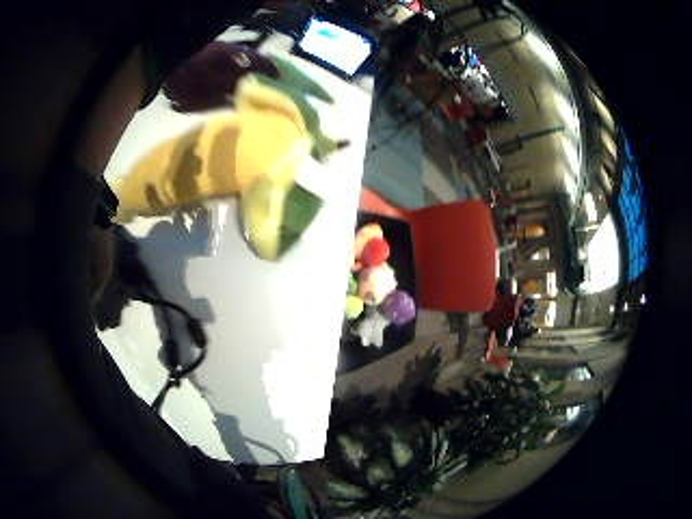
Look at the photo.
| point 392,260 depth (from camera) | 47.8cm |
